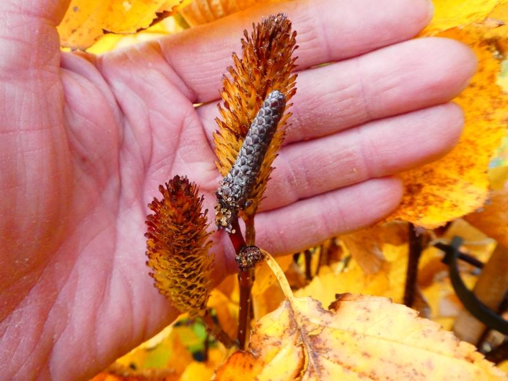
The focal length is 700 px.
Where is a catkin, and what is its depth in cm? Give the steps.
Position in the image: (249, 161)
Endpoints: (218, 227), (279, 91)
Span in the image = √((279 − 218)² + (227 − 91)²) = 149 px
Actual span ≈ 4.0 cm
Depth = focal length × actual span / span in the image = 700 × 4.0 / 149 = 18.8 cm
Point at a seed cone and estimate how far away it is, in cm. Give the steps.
Position in the image: (252, 93)
Endpoints: (244, 211), (277, 15)
Span in the image = √((277 − 244)² + (211 − 15)²) = 199 px
Actual span ≈ 5.7 cm
Depth = focal length × actual span / span in the image = 700 × 5.7 / 199 = 20.1 cm
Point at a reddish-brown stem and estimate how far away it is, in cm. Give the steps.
Position in the image: (243, 286)
Endpoints: (237, 217), (244, 347)
Span in the image = √((244 − 237)² + (347 − 217)²) = 130 px
Actual span ≈ 4.0 cm
Depth = focal length × actual span / span in the image = 700 × 4.0 / 130 = 21.5 cm
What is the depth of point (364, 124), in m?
0.279
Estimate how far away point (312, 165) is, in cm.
27.9
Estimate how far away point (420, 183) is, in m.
0.274
